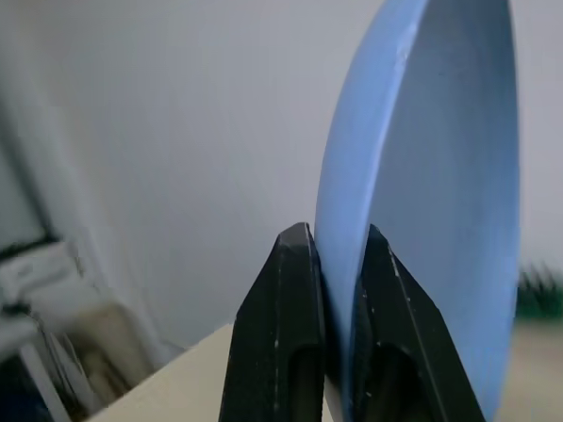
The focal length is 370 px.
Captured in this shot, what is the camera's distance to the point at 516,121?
0.630ft

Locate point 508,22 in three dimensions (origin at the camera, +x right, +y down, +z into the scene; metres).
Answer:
(0.094, -0.078, 0.152)

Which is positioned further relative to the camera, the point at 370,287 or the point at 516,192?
the point at 516,192

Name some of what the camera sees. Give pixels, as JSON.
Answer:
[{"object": "blue plate", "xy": [422, 174]}]

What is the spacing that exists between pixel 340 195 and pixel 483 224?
0.498 ft

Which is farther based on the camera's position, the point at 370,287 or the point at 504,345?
the point at 504,345

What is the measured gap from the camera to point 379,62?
6.9 centimetres

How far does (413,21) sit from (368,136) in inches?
0.90

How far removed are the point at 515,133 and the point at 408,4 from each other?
0.159 meters

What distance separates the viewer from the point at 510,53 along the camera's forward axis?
0.554ft

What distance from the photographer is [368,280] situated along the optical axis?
0.065 metres

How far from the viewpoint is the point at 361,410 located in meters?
0.063

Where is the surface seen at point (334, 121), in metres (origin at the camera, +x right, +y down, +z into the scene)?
(0.011, -0.019, 0.078)

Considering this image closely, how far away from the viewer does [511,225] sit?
199 mm

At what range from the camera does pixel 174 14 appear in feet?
2.747

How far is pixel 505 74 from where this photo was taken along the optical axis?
6.96 inches

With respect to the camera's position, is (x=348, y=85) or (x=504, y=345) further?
(x=504, y=345)
